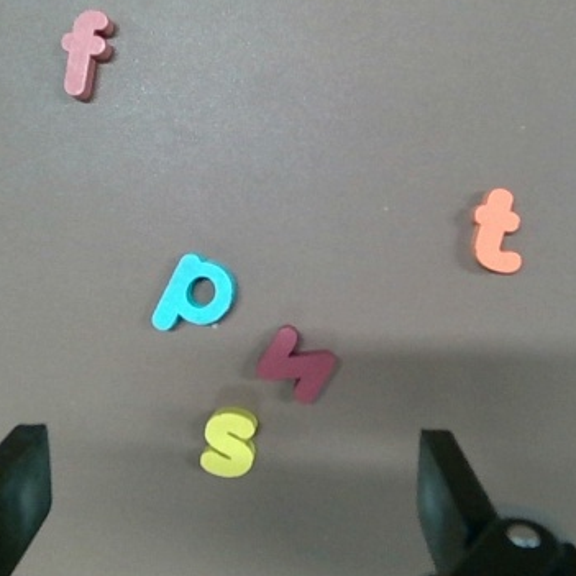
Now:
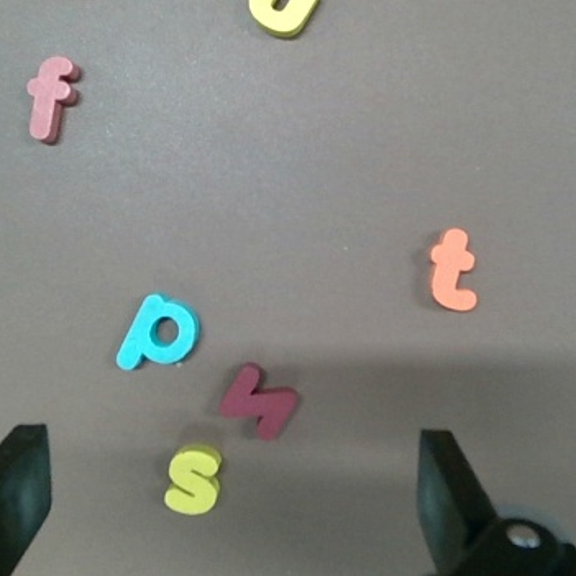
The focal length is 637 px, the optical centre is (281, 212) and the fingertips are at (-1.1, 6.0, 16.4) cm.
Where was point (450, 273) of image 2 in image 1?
[494, 234]
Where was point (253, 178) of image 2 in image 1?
[292, 136]
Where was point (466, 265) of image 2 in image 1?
[511, 226]
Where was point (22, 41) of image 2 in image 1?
out of view
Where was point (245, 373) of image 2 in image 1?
[282, 335]
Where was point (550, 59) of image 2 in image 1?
out of view
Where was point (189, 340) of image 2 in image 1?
[226, 301]
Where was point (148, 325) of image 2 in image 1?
[184, 285]
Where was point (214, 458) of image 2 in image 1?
[250, 421]
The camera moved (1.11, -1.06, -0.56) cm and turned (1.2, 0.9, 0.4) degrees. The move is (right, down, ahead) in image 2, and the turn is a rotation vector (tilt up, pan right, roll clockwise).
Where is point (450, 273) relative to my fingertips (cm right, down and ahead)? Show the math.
In image 1: (494, 234)
Lens distortion: small
With the camera's turn undone = (494, 234) rotated by (-1.2, -0.9, -0.4) degrees = (483, 246)
Disparity in x = 483 - 450 = 33 px
Pixels from centre = 483 - 281 = 202 px
Depth = (focal length * move right - pixels from centre * move ahead) / disparity = (637 * 1.11 - 202 * (-0.56)) / 33 = (707.07 - (-113.12)) / 33 = 820.19 / 33 = 24.9 cm
Right of the camera = (x - centre x) * depth / focal length = (450 - 281) * 24.9 / 637 = 6.6 cm
Down from the camera = (y - centre y) * depth / focal length = (273 - 212) * 24.9 / 637 = 2.4 cm
Offset = (right, down, depth) - fingertips = (6.6, 2.4, 24.9) - (-1.1, 6.0, 16.4) = (7.7, -3.6, 8.5) cm
Would the fingertips close on that exact spot? no
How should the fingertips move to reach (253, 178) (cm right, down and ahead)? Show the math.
In image 1: (292, 136)
Lens distortion: small
With the camera's turn undone = (292, 136) rotated by (-1.2, -0.9, -0.4) degrees = (281, 149)
Disparity in y = 149 - 178 = -29 px
Pixels from centre = 149 - 212 = -63 px
Depth = (focal length * move down - pixels from centre * move ahead) / disparity = (637 * (-1.06) - (-63) * (-0.56)) / (-29) = (-675.22 - 35.28) / (-29) = -710.5 / (-29) = 24.5 cm
Right of the camera = (x - centre x) * depth / focal length = (253 - 281) * 24.5 / 637 = -1.1 cm
Down from the camera = (y - centre y) * depth / focal length = (178 - 212) * 24.5 / 637 = -1.3 cm
Offset = (right, down, depth) - fingertips = (-1.1, -1.3, 24.5) - (-1.1, 6.0, 16.4) = (0.0, -7.3, 8.1) cm
Would the fingertips close on that exact spot? no
